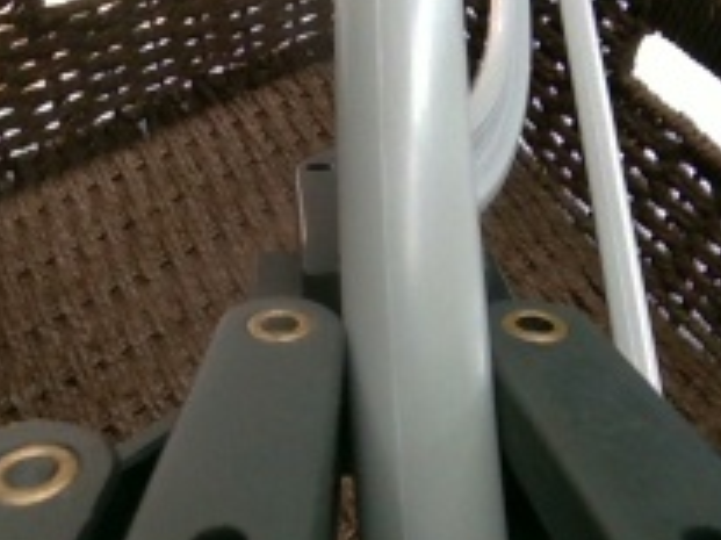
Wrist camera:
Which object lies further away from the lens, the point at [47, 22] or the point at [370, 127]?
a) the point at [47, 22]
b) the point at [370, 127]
a
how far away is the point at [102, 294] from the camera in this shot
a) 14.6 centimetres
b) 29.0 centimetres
b
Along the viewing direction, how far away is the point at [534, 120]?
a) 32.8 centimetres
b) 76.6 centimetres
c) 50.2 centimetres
a
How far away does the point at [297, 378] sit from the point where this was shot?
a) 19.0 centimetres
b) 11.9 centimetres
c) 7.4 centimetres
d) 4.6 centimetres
c
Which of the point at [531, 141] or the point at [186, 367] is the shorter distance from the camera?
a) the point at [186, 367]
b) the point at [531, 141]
a
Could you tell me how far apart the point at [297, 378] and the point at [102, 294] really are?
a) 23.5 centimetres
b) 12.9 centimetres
a
